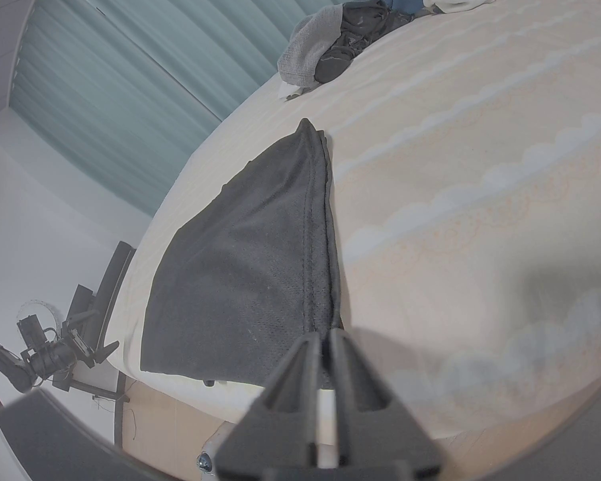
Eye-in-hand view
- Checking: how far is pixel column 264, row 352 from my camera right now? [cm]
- Approximately 10.5 cm
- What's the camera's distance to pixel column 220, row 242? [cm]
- Approximately 19.5 cm
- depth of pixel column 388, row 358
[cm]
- Approximately 7.9 cm
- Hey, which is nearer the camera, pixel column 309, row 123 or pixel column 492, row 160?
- Pixel column 492, row 160
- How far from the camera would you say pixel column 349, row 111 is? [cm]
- Approximately 20.2 cm
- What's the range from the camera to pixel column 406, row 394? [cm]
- Approximately 6.8 cm
